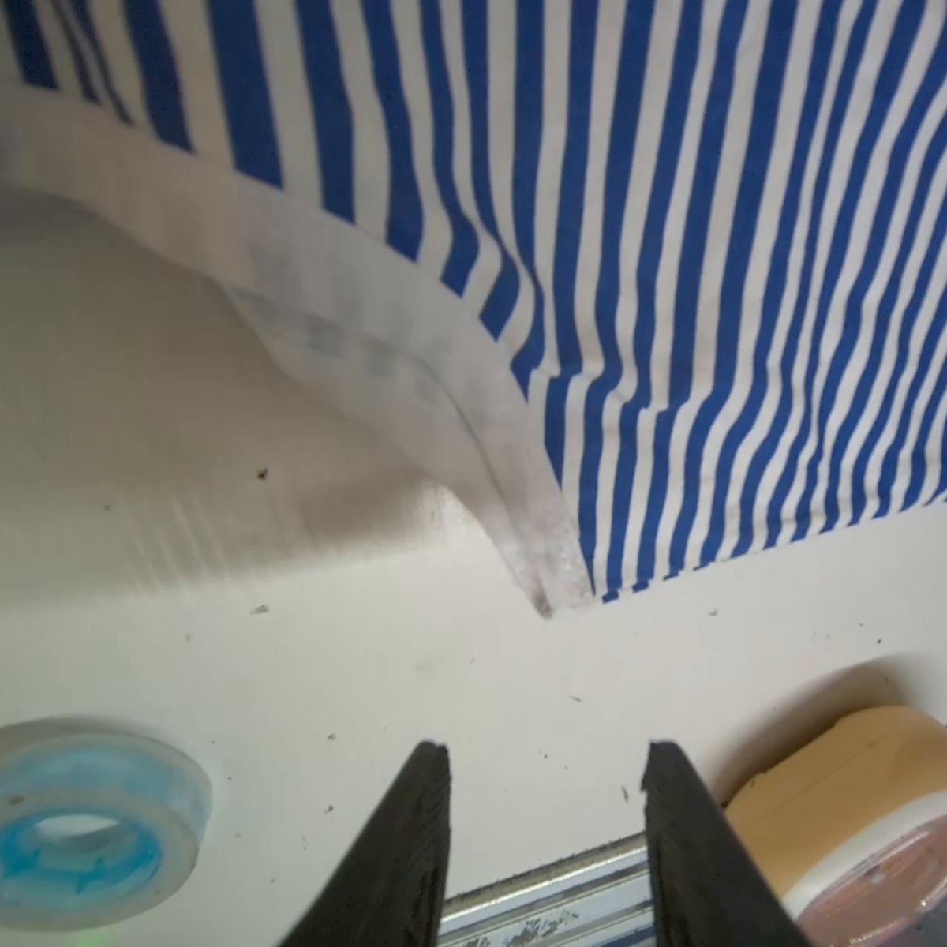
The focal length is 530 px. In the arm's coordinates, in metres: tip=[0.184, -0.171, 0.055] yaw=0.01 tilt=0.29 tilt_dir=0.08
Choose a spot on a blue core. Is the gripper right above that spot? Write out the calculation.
Blue core: pixel (69, 837)
Where the gripper would land: (488, 594)
Offset right in the picture ≈ -0.105 m
Offset up in the picture ≈ -0.043 m
Picture right, in the arm's axes = (cos(yaw), sin(yaw)) = (cos(0.01), sin(0.01)) = (1.000, 0.010)
Picture up, in the arm's axes = (-sin(yaw), cos(yaw)) = (-0.010, 1.000)
Move = offset right × picture right + offset up × picture up = -0.105 × (1.000, 0.010) + (-0.043) × (-0.010, 1.000) = (-0.105, -0.044) m
Target = tip + move = (0.184, -0.171) + (-0.105, -0.044) = (0.079, -0.215) m
Length of the move = √((-0.105)² + (-0.044)²) = 0.114 m
Lined up (within 0.02 m)? 0.114 ≥ 0.02, so no
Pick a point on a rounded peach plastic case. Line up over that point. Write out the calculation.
Rounded peach plastic case: pixel (876, 795)
Where the gripper would land: (488, 594)
Offset right in the picture ≈ 0.120 m
Offset up in the picture ≈ -0.081 m
Picture right, in the arm's axes = (cos(yaw), sin(yaw)) = (cos(0.01), sin(0.01)) = (1.000, 0.010)
Picture up, in the arm's axes = (-sin(yaw), cos(yaw)) = (-0.010, 1.000)
Move = offset right × picture right + offset up × picture up = 0.120 × (1.000, 0.010) + (-0.081) × (-0.010, 1.000) = (0.121, -0.080) m
Target = tip + move = (0.184, -0.171) + (0.121, -0.080) = (0.305, -0.251) m
Length of the move = √(0.121² + (-0.080)²) = 0.145 m
Already lined up (within 0.02 m)? 0.145 ≥ 0.02, so no
